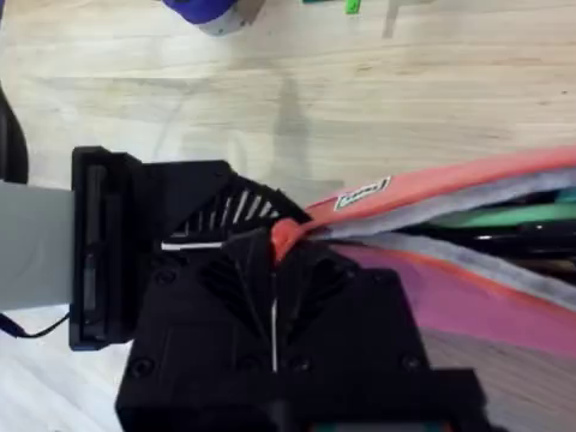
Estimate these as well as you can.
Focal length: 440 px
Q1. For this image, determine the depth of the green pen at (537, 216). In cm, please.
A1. Relative to the camera, the green pen at (537, 216) sits at a depth of 19.5 centimeters.

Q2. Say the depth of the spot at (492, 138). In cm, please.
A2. Seen from the camera, the spot at (492, 138) lies at a depth of 27.7 centimeters.

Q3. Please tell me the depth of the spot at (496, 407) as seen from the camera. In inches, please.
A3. Measured from the camera, the spot at (496, 407) is 10.3 inches away.

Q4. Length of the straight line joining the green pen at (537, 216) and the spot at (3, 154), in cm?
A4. As the crow flies, the green pen at (537, 216) to the spot at (3, 154) is 24.3 centimeters.

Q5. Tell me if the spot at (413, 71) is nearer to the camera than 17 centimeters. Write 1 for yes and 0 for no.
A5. 0

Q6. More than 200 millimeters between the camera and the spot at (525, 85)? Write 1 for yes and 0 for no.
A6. 1

